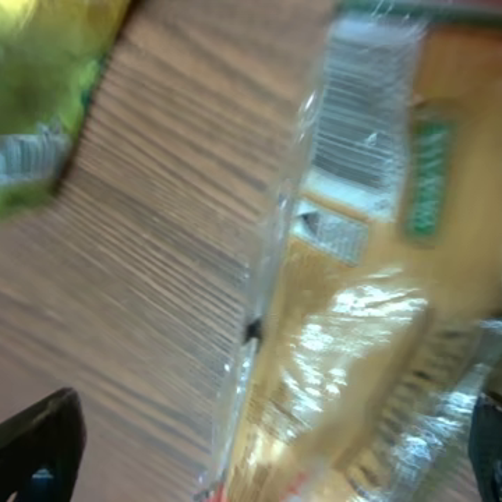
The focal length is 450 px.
sideways and vertical correction to aim the gripper at the barcode label seen at (360, 152)? A rough figure will do. 0.02 m right and 0.05 m up
If the gripper moves 0.069 m in the direction it points, is it still short of the barcode label seen at (360, 152), or not? (yes/no) No
